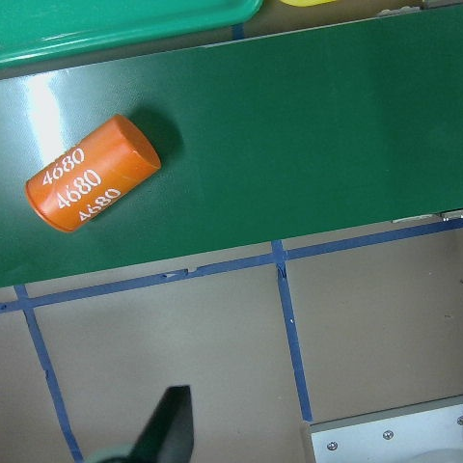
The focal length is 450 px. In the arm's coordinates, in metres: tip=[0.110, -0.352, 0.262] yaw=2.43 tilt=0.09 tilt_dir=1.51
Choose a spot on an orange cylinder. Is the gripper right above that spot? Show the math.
Orange cylinder: at (94, 174)
Spot straight below the gripper: (290, 242)
Offset right in the image ~ -0.137 m
Offset up in the image ~ 0.073 m
Image right, in the arm's axes = (cos(yaw), sin(yaw)) = (cos(2.43), sin(2.43)) = (-0.757, 0.653)
Image up, in the arm's axes = (-sin(yaw), cos(yaw)) = (-0.653, -0.757)
Move = offset right * image right + offset up * image up = -0.137 * (-0.757, 0.653) + 0.073 * (-0.653, -0.757) = (0.056, -0.145) m
Goal = tip + move = (0.110, -0.352) + (0.056, -0.145) = (0.166, -0.497) m
Length of the move = sqrt(0.056**2 + (-0.145)**2) = 0.155 m
Lined up (within 0.02 m)? 0.155 >= 0.02, so no
